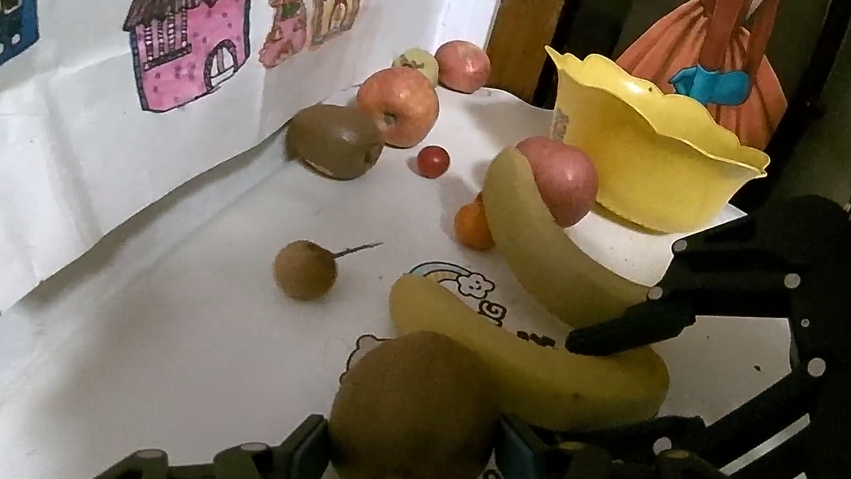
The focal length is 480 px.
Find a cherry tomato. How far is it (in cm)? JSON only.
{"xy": [432, 162], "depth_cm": 33.9}
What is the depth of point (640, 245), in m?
0.358
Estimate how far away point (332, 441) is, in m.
0.144
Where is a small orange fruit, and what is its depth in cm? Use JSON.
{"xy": [474, 226], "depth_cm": 28.2}
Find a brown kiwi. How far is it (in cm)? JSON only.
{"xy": [416, 417], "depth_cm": 13.3}
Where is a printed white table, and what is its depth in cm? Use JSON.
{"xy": [163, 353], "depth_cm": 18.6}
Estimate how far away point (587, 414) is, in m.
0.182
